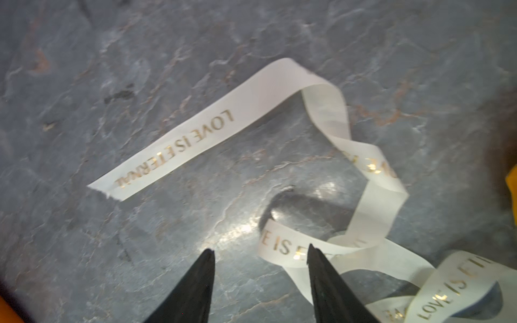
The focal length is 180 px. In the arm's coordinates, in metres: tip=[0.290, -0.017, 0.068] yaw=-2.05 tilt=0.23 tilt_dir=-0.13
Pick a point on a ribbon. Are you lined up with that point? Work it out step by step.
Ribbon: at (277, 242)
Going straight down, the gripper lands at: (264, 202)
Offset right in the image ≈ 0.011 m
Offset up in the image ≈ -0.015 m
Image right, in the arm's axes = (cos(yaw), sin(yaw)) = (cos(-2.05), sin(-2.05)) = (-0.461, -0.887)
Image up, in the arm's axes = (-sin(yaw), cos(yaw)) = (0.887, -0.461)
Move = offset right * image right + offset up * image up = 0.011 * (-0.461, -0.887) + (-0.015) * (0.887, -0.461) = (-0.018, -0.003) m
Target = tip + move = (0.290, -0.017) + (-0.018, -0.003) = (0.272, -0.020) m
Distance to move = sqrt((-0.018)^2 + (-0.003)^2) = 0.018 m
Lined up (within 0.02 m)? 0.018 < 0.02, so yes
